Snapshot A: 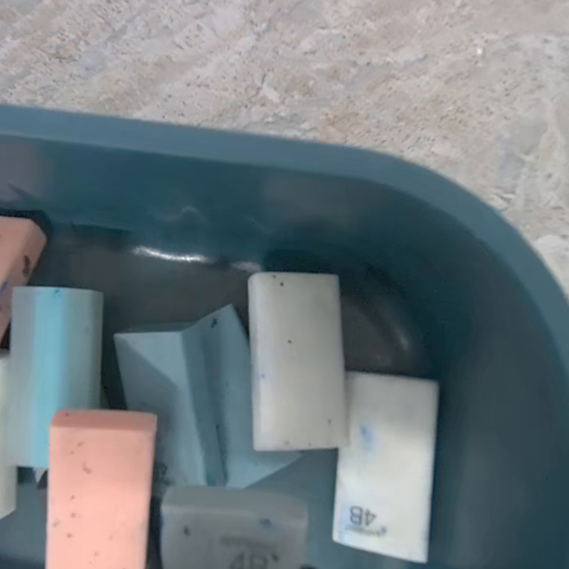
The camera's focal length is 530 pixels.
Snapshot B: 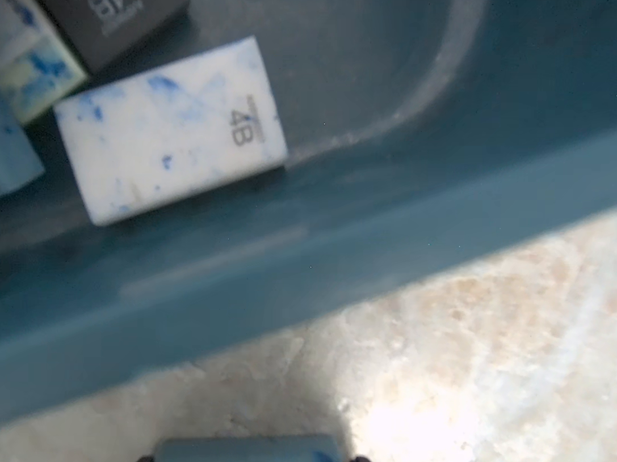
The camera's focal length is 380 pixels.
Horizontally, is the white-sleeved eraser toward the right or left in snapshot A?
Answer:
Right.
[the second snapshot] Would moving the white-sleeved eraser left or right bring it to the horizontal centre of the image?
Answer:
Right.
